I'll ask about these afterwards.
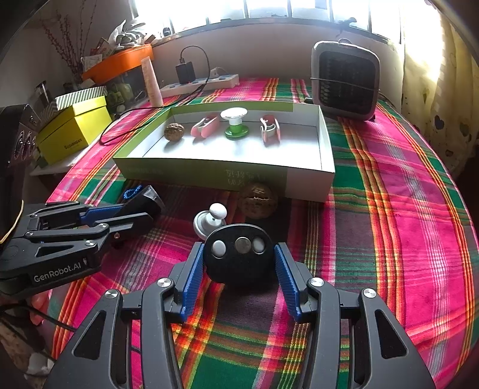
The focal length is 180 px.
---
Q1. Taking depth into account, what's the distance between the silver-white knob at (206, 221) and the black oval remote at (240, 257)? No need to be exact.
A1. 4 centimetres

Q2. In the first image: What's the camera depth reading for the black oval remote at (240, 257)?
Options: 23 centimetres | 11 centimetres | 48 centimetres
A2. 11 centimetres

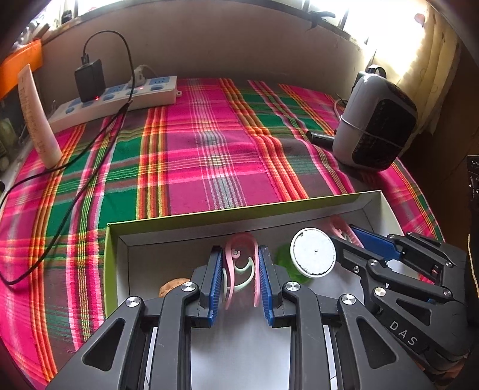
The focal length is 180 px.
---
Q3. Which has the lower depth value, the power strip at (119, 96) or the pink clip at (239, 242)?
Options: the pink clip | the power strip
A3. the pink clip

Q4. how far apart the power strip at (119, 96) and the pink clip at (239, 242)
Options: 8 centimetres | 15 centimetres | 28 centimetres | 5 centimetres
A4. 28 centimetres

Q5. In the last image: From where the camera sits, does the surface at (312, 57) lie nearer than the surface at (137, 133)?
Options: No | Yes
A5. No

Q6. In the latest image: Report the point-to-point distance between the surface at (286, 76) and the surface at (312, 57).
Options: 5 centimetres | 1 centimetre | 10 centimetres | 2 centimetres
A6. 10 centimetres

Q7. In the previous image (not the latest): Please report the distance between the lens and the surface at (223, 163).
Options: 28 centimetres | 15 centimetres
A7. 15 centimetres

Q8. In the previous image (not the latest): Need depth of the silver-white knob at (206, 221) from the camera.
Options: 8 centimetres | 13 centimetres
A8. 13 centimetres

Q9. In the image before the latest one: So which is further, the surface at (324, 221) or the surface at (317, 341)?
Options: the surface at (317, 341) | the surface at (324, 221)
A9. the surface at (324, 221)

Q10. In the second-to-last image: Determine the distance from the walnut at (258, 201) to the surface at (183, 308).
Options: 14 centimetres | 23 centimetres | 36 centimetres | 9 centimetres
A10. 9 centimetres

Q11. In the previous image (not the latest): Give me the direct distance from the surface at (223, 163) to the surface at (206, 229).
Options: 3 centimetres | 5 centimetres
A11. 5 centimetres

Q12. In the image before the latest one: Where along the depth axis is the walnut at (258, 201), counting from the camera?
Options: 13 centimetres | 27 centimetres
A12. 13 centimetres

